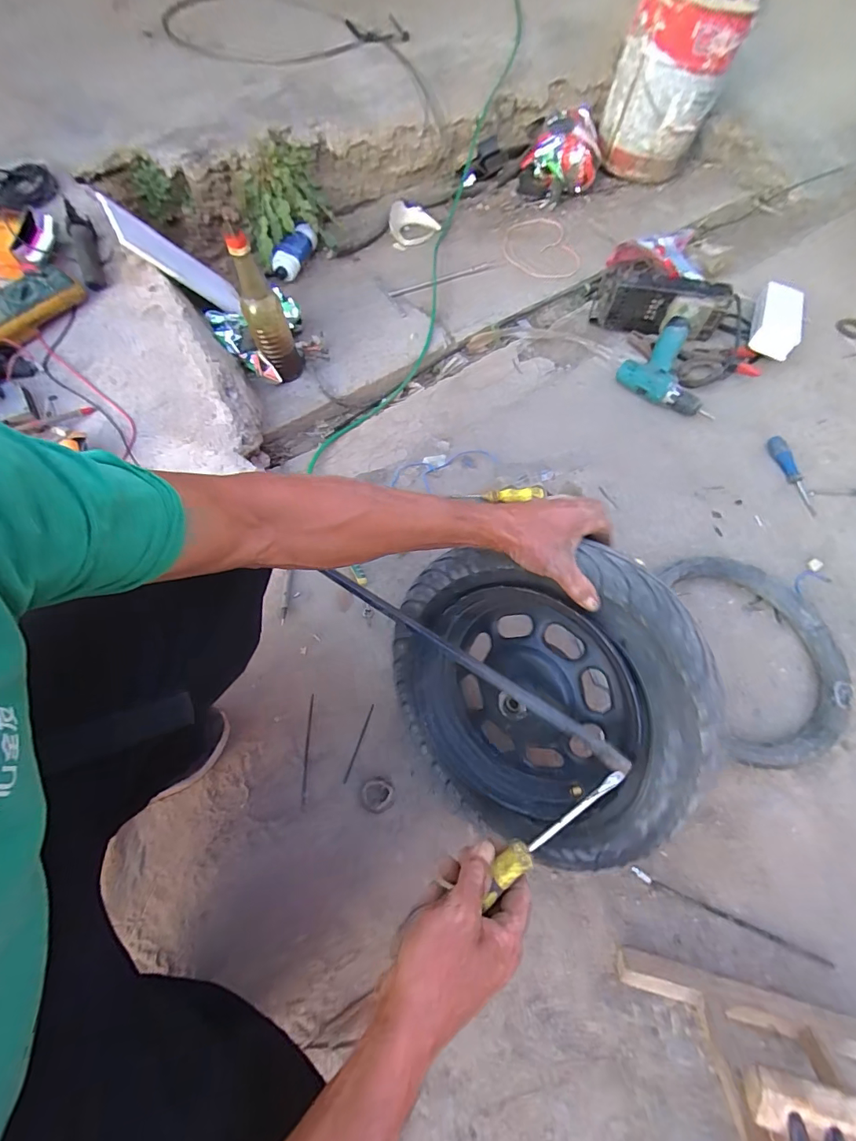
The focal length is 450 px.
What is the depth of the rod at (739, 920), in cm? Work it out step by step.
Edge pixels: (631, 871), (834, 969)
Actual size across the line of sight ≈ 29.1 cm
Apparent size = sqrt((834 - 631)^2 + (969 - 871)^2) = 225 px
Distance from the camera = focal length * actual size / apparent size = 450 * 29.1 / 225 = 58.2 cm
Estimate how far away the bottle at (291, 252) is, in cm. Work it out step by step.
Edge pixels: (309, 225), (274, 277)
Actual size across the line of sight ≈ 15.7 cm
Apparent size = sqrt((309 - 274)^2 + (277 - 225)^2) = 63 px
Distance from the camera = focal length * actual size / apparent size = 450 * 15.7 / 63 = 112.1 cm
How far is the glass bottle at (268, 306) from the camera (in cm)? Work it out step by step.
Edge pixels: (229, 231), (291, 381)
Actual size across the line of sight ≈ 31.2 cm
Apparent size = sqrt((291 - 229)^2 + (381 - 231)^2) = 162 px
Distance from the camera = focal length * actual size / apparent size = 450 * 31.2 / 162 = 86.7 cm
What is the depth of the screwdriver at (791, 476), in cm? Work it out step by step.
Edge pixels: (766, 441), (815, 514)
Actual size across the line of sight ≈ 16.9 cm
Apparent size = sqrt((815 - 766)^2 + (514 - 441)^2) = 88 px
Distance from the camera = focal length * actual size / apparent size = 450 * 16.9 / 88 = 86.4 cm
